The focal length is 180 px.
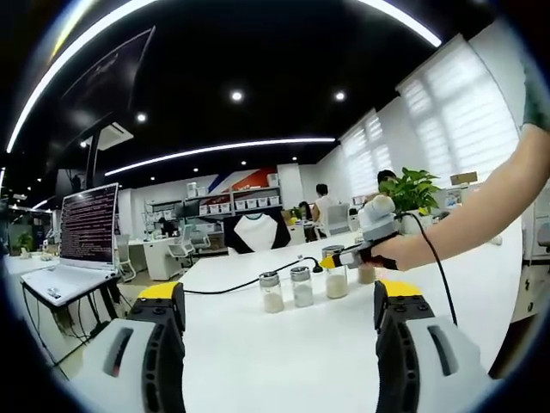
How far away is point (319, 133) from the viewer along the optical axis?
4137mm

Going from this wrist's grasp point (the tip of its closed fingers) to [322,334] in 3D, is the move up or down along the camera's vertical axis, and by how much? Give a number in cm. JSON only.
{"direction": "down", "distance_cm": 17.1}

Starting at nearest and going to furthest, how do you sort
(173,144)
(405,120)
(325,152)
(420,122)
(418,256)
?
(418,256) → (420,122) → (405,120) → (173,144) → (325,152)

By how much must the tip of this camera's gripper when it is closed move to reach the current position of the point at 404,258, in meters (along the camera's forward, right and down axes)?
(0.108, 0.200, 0.037)

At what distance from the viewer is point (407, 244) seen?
233 millimetres

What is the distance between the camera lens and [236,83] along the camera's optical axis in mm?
2148

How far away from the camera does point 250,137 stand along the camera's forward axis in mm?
3914

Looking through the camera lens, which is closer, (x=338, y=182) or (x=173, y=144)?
(x=173, y=144)

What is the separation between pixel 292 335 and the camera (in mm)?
254

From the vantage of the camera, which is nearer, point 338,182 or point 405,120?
point 405,120

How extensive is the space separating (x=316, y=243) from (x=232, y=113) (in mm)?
2807

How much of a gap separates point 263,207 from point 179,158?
271.6 centimetres

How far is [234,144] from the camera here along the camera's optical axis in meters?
3.495

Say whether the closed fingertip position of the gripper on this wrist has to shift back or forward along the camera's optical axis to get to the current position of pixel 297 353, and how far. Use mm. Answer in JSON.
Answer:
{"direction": "forward", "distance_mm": 80}

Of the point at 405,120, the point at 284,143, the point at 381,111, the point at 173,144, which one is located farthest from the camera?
the point at 284,143

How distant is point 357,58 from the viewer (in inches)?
68.05

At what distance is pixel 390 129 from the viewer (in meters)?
2.472

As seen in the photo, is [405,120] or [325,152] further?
[325,152]

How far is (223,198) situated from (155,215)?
7.515 ft

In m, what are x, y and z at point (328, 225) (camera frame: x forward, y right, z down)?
(2.676, 0.717, 0.331)

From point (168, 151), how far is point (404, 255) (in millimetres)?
4601

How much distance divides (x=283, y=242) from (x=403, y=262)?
1055 mm

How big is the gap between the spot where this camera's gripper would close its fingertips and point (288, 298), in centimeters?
35.0

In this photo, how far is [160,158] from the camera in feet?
10.315

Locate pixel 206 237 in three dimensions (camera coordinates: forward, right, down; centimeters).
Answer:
(383.0, -170.7, 77.0)

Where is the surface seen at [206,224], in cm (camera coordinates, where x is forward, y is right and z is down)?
(461.9, -204.1, 54.6)

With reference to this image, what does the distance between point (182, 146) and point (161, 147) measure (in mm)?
535
